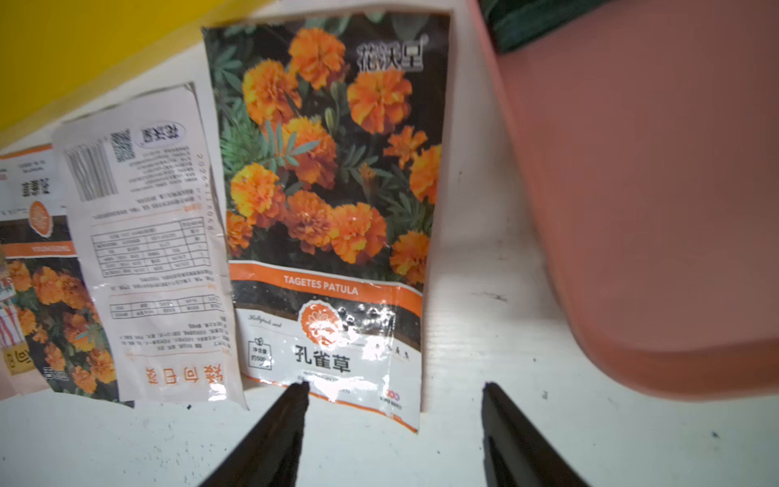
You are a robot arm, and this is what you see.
How far forward, along the gripper's axis, is the pink tray at pixel 639,100 from the tips of the jaws? Tell me briefly.

Close to 1.4 inches.

Q: lateral offset of the pink tray at pixel 639,100 from the end effector's fingertips. Tell me briefly.

About 3.2 inches to the right, I think.

Where does the pink tray at pixel 639,100 lie vertically with respect to the gripper's line of approach, according to the wrist camera? Tell me briefly.

Just 3.4 inches up.

